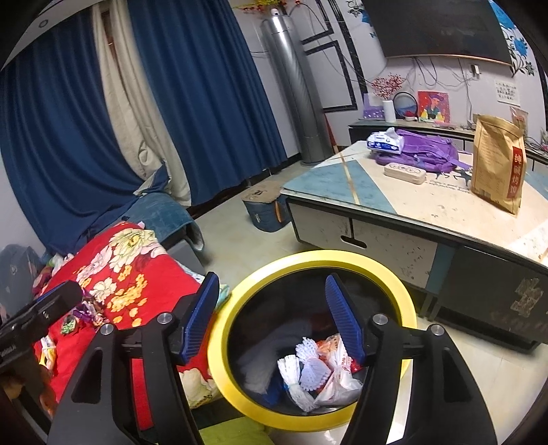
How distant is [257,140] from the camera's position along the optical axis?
2103mm

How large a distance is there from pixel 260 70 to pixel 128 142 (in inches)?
61.84

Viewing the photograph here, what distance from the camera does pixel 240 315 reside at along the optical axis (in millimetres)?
308

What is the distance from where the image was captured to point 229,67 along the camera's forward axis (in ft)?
5.41

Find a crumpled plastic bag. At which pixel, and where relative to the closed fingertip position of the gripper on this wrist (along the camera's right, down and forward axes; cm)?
(337, 377), offset (11.4, 22.9, 15.4)

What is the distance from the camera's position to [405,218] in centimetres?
46.8

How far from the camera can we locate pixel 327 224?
2.422 feet

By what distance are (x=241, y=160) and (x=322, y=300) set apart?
74.62 inches

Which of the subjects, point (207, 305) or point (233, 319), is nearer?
point (207, 305)

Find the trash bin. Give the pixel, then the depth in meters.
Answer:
(394, 291), 0.231 meters

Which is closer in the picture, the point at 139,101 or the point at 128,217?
the point at 128,217

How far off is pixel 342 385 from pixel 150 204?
1.31 m

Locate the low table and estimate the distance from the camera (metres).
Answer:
(428, 209), 0.452 metres

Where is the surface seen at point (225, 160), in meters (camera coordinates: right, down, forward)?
(-0.451, -0.628, 1.951)

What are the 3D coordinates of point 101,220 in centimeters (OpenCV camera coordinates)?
(-133.3, -3.5, 123.8)

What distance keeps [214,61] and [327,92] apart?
1.24m

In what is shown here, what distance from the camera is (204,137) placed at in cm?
175.3

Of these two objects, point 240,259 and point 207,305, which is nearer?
point 207,305

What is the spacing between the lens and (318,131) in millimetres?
2071

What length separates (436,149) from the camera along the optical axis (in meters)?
0.61
